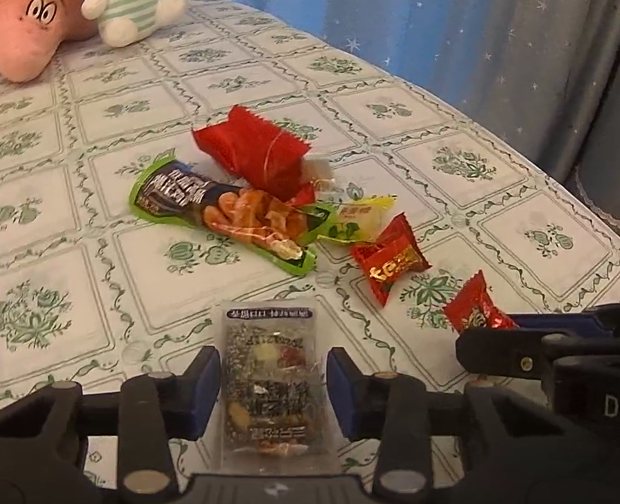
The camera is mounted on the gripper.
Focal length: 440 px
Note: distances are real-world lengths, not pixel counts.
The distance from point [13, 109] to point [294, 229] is 30.8 centimeters.
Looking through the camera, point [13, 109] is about 32.5 centimeters away.
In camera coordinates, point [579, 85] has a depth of 94.6 centimeters.
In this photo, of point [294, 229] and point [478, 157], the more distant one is point [478, 157].
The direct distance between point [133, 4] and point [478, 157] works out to 39.0 centimeters.
